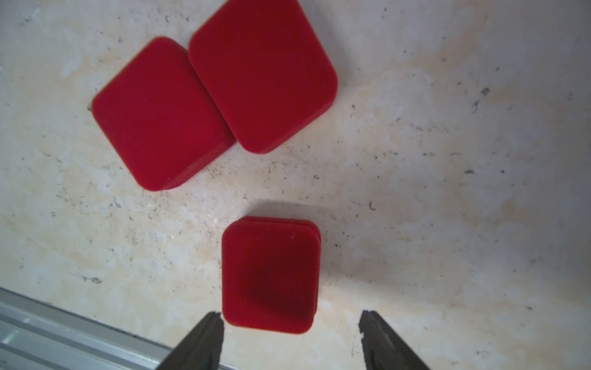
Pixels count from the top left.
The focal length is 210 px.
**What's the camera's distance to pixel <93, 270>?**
0.151 m

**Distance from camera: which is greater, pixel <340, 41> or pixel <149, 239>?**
pixel <149, 239>

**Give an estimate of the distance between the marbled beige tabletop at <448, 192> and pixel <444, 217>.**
0.013 m

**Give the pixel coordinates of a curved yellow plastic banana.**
not in frame

